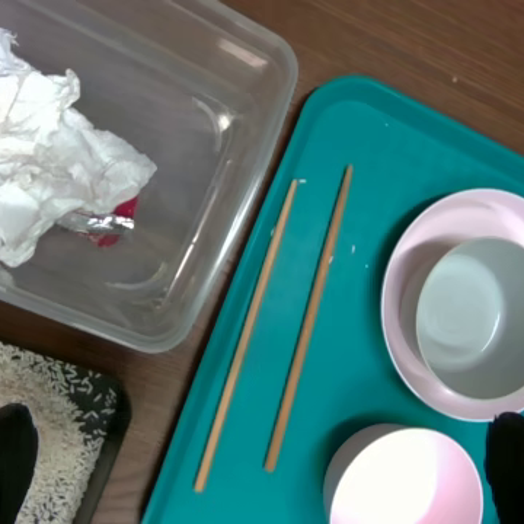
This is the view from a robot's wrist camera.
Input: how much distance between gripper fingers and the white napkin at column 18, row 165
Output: 24.0 cm.
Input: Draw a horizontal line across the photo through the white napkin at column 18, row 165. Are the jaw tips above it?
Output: No.
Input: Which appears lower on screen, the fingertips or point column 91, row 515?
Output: Point column 91, row 515.
